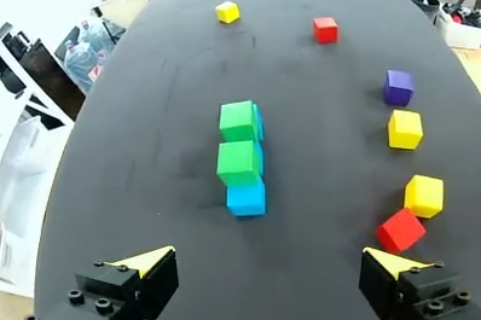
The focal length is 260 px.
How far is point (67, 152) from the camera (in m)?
0.34
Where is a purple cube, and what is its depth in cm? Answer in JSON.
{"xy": [397, 92], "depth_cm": 26.5}
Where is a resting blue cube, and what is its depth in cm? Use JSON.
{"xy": [247, 201], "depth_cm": 22.4}
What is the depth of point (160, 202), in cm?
26.9
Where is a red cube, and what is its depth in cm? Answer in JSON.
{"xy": [403, 228], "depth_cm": 18.7}
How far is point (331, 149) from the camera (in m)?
0.27
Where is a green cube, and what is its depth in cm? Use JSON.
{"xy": [238, 164], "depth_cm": 20.8}
